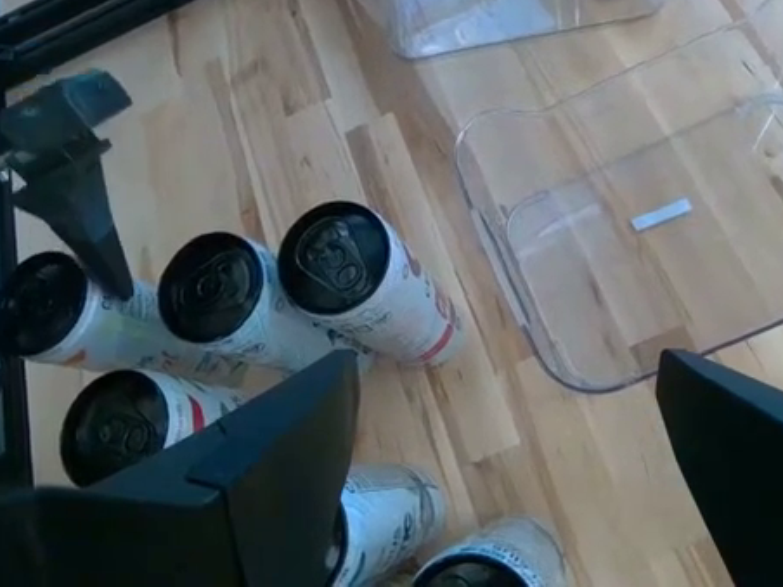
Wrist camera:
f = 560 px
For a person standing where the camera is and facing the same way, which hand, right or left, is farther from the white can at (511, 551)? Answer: Left
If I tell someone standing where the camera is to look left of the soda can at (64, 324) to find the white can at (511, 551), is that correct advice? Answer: No
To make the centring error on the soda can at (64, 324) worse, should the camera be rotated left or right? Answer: Right
